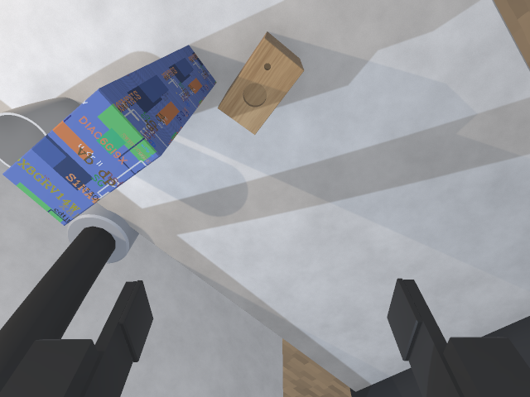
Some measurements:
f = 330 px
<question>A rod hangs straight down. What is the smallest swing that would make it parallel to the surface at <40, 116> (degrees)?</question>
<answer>3 degrees.</answer>
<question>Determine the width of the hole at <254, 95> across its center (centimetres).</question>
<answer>2 centimeters.</answer>
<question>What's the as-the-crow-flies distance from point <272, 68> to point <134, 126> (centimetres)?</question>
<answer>16 centimeters.</answer>
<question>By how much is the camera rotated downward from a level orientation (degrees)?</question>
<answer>59 degrees.</answer>
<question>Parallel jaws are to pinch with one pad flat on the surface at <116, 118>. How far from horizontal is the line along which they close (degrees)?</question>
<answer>90 degrees.</answer>
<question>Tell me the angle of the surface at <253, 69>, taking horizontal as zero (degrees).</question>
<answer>0 degrees.</answer>
